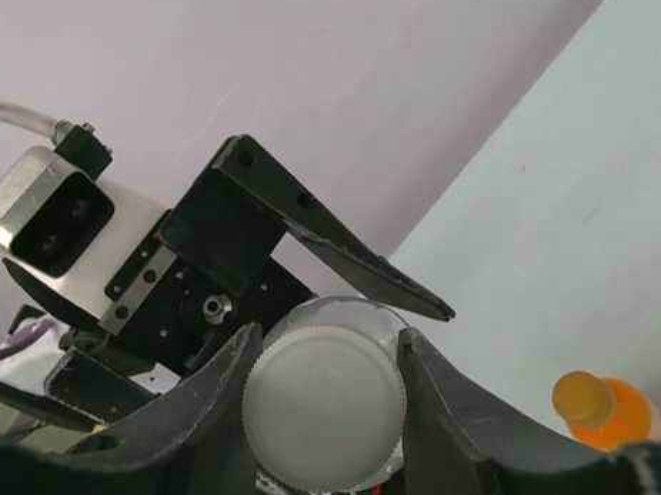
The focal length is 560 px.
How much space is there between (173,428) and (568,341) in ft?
1.859

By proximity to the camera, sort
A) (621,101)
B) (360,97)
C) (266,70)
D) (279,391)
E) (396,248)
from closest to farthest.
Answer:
(279,391) → (621,101) → (266,70) → (360,97) → (396,248)

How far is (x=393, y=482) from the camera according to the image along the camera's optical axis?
63.0 centimetres

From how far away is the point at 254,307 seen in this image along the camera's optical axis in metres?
0.283

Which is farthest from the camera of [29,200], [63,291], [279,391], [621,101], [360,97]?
[360,97]

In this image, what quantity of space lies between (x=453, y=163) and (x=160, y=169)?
17.84 inches

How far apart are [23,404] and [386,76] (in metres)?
0.611

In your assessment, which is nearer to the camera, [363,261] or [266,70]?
[363,261]

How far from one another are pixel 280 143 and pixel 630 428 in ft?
1.862

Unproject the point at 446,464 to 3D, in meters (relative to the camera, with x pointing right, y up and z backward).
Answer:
(0.016, -0.030, -0.076)

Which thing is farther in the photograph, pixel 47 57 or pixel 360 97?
pixel 360 97

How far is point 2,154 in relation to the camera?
0.673 meters

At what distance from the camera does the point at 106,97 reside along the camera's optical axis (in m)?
0.701

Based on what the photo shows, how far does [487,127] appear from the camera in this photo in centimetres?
89.7

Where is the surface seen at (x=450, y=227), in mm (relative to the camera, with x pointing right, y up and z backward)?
(172, 28, -800)

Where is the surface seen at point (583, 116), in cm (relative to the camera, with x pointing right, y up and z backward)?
(32.5, 16.9, -71.5)

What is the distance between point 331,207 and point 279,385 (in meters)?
0.776

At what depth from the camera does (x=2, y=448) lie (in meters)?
0.035

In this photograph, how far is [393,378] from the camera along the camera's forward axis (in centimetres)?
10.3

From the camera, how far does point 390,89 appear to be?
2.685ft

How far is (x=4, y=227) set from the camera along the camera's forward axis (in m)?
0.218

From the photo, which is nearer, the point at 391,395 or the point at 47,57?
the point at 391,395

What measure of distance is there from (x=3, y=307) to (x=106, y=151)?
0.623 m
